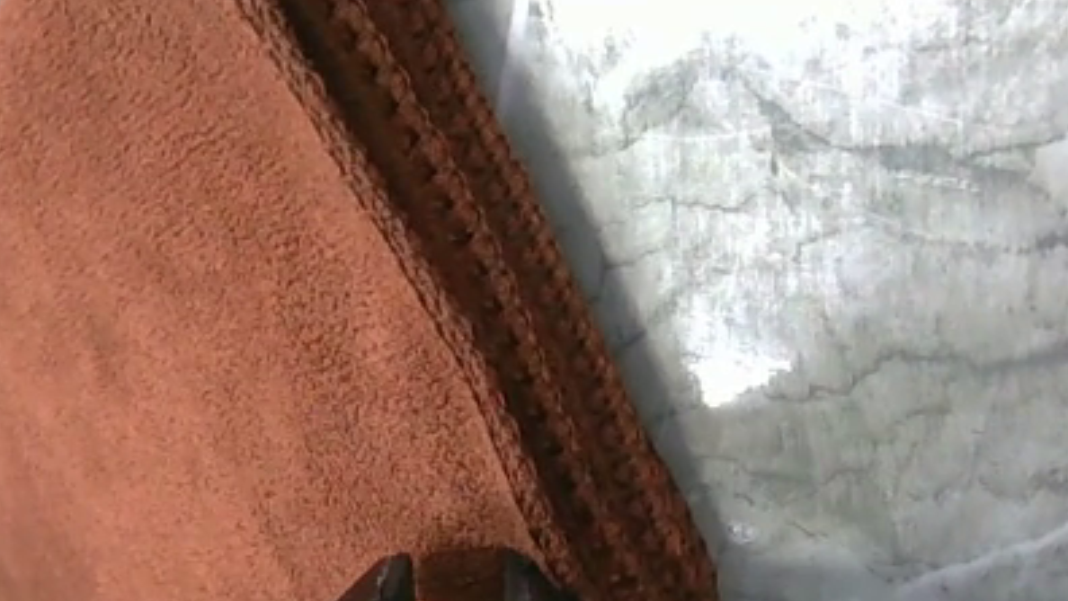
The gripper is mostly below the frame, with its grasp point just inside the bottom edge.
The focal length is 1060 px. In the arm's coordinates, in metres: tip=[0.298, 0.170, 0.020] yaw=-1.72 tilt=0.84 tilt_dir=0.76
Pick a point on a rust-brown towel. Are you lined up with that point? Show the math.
Rust-brown towel: at (214, 324)
Where the gripper would land if it went straight down: (469, 577)
Error right in the picture ≈ -0.054 m
Error up in the picture ≈ 0.027 m
Picture right, in the arm's axes = (cos(yaw), sin(yaw)) = (cos(-1.72), sin(-1.72)) = (-0.149, -0.989)
Picture up, in the arm's axes = (-sin(yaw), cos(yaw)) = (0.989, -0.149)
Move = error right × picture right + error up × picture up = -0.054 × (-0.149, -0.989) + 0.027 × (0.989, -0.149) = (0.035, 0.049) m
Goal = tip + move = (0.298, 0.170) + (0.035, 0.049) = (0.333, 0.219) m
Distance to move = √(0.035² + 0.049²) = 0.060 m
Lined up (within 0.02 m)? 0.060 ≥ 0.02, so no
